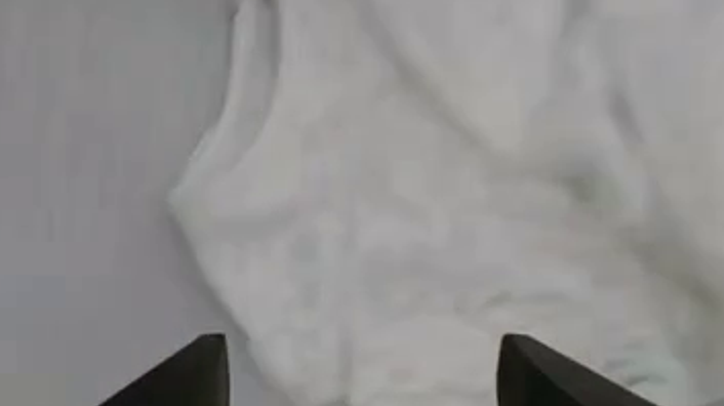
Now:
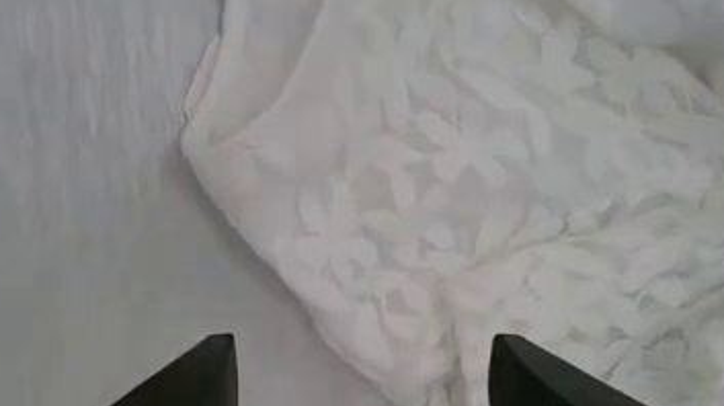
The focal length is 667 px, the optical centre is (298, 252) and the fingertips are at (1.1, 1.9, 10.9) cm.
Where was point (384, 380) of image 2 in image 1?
[292, 396]
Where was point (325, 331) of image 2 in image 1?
[252, 351]
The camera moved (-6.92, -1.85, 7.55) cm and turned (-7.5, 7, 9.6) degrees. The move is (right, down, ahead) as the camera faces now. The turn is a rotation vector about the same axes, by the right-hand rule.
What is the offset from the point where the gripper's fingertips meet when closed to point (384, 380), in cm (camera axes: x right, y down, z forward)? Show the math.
In image 1: (292, 396)
Lens distortion: small
Without the rotation = (292, 396) rotated by (7.5, -7, -9.6) degrees = (228, 313)
Disparity in x = 228 - 384 = -156 px
Pixels from centre = 228 - 298 = -70 px
Depth = (focal length · move right - pixels from centre · move ahead) / disparity = (667 · (-6.92) - (-70) · 7.55) / (-156) = (-4615.64 - (-528.5)) / (-156) = -4087.14 / (-156) = 26.2 cm
Right of the camera = (x - centre x) · depth / focal length = (384 - 298) · 26.2 / 667 = 3.4 cm
Down from the camera = (y - centre y) · depth / focal length = (380 - 252) · 26.2 / 667 = 5.0 cm
Offset = (right, down, depth) - fingertips = (3.4, 5.0, 26.2) - (1.1, 1.9, 10.9) = (2.3, 3.1, 15.3) cm
Would the fingertips close on that exact spot? no
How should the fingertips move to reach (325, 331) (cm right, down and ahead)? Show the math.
In image 1: (252, 351)
Lens distortion: small
Without the rotation = (252, 351) rotated by (7.5, -7, -9.6) degrees = (180, 277)
Disparity in x = 180 - 325 = -145 px
Pixels from centre = 180 - 298 = -118 px
Depth = (focal length · move right - pixels from centre · move ahead) / disparity = (667 · (-6.92) - (-118) · 7.55) / (-145) = (-4615.64 - (-890.9)) / (-145) = -3724.74 / (-145) = 25.7 cm
Right of the camera = (x - centre x) · depth / focal length = (325 - 298) · 25.7 / 667 = 1.0 cm
Down from the camera = (y - centre y) · depth / focal length = (331 - 252) · 25.7 / 667 = 3.0 cm
Offset = (right, down, depth) - fingertips = (1.0, 3.0, 25.7) - (1.1, 1.9, 10.9) = (-0.1, 1.1, 14.8) cm
Would the fingertips close on that exact spot? no
